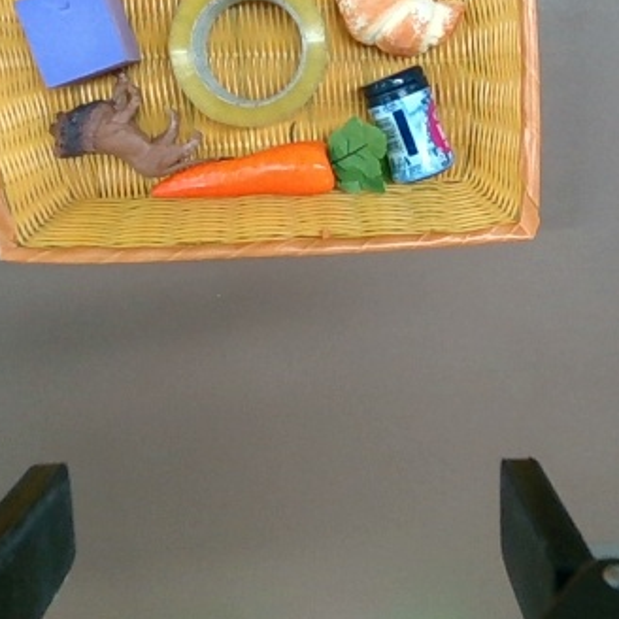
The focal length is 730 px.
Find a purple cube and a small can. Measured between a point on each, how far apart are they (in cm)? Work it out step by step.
Purple cube: at (74, 23), depth ~ 49.4 cm
Small can: at (401, 104), depth ~ 51.3 cm
Gap across the image ~ 22.9 cm
Depth gap = 51.3 - 49.4 = 1.9 cm
Total distance = sqrt(gap across the image**2 + depth gap**2) = sqrt(22.9**2 + 1.9**2) = 23.0 cm
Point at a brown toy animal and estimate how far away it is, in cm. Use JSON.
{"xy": [99, 127], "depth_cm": 53.8}
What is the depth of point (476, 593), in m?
0.641
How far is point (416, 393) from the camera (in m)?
0.606
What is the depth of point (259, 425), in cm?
61.1
